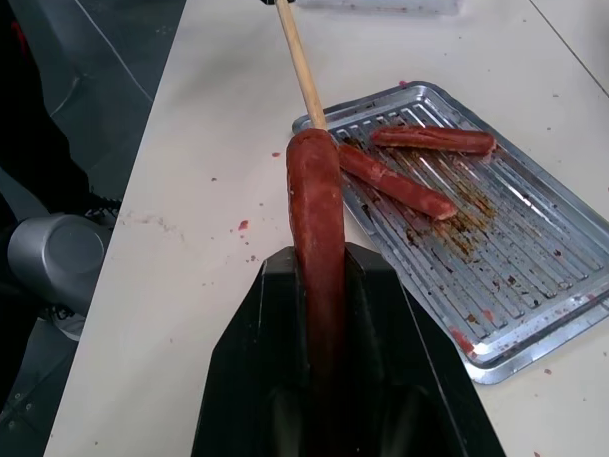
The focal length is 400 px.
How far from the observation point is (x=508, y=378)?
7.84 inches

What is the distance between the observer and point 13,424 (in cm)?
81.6

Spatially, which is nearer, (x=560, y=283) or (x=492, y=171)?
(x=560, y=283)

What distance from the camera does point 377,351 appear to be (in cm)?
6.2

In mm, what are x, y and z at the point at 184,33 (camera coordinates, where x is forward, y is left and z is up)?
(394, 122, 198)

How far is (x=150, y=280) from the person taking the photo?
0.751 ft

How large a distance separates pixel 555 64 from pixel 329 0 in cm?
23.3

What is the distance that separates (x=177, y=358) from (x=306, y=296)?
5.80 inches

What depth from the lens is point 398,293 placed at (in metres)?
0.072

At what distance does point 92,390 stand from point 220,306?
0.073 m

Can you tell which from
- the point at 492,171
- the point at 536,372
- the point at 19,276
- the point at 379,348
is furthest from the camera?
the point at 19,276

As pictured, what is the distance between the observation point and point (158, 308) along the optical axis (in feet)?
0.717

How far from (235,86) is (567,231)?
274 millimetres

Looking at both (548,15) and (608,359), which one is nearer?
(608,359)

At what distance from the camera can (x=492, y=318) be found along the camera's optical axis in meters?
0.212

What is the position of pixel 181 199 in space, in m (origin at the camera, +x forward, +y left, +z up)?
(0.265, 0.083, 0.020)

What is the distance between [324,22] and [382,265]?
396mm

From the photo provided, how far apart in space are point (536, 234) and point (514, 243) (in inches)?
0.67

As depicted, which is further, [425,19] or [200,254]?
[425,19]

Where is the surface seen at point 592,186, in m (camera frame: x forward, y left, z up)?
(0.270, -0.199, 0.029)

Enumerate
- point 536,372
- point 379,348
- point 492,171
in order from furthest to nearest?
point 492,171
point 536,372
point 379,348

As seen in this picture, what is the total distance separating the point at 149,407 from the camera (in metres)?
0.188

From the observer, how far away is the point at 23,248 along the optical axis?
0.361m
